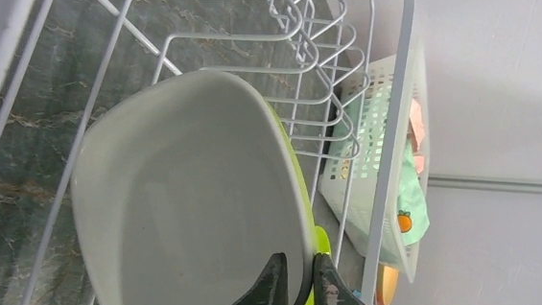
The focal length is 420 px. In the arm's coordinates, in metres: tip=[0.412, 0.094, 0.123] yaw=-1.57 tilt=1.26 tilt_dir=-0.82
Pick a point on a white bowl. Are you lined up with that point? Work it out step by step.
White bowl: at (187, 190)
Spot straight below the gripper: (134, 244)
Gap right in the image ≈ 0.010 m
Gap up in the image ≈ 0.024 m
Image right, in the arm's axes = (cos(yaw), sin(yaw)) = (cos(-1.57), sin(-1.57)) = (0.001, -1.000)
Image up, in the arm's axes = (-sin(yaw), cos(yaw)) = (1.000, 0.001)
Move = gap right × image right + gap up × image up = 0.010 × (0.001, -1.000) + 0.024 × (1.000, 0.001) = (0.024, -0.010) m
Target = tip + move = (0.412, 0.094) + (0.024, -0.010) = (0.436, 0.084) m
Distance to move = √(0.024² + (-0.010)²) = 0.026 m
Lined up (within 0.02 m)? 0.026 ≥ 0.02, so no
